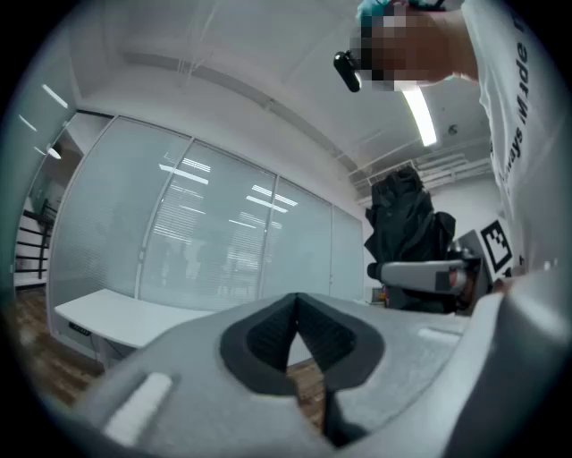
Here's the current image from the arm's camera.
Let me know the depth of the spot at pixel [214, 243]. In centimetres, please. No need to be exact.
132 centimetres.

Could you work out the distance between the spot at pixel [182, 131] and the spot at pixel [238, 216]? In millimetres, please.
1340 millimetres.

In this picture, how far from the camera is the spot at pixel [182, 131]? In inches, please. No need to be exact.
48 inches.

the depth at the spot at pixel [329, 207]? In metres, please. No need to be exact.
2.53 metres.

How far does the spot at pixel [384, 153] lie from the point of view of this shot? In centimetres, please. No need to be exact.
244 centimetres.

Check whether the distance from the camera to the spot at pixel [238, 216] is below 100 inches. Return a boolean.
True

